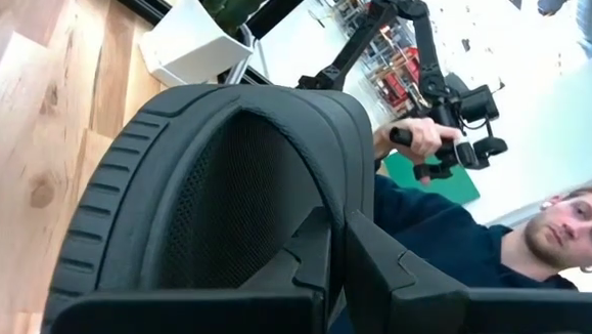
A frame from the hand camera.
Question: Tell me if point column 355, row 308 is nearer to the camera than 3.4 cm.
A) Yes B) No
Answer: B

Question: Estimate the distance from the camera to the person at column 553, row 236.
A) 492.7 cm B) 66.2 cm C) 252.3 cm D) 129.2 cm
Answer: B

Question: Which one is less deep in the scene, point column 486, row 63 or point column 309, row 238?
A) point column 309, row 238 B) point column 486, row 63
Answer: A

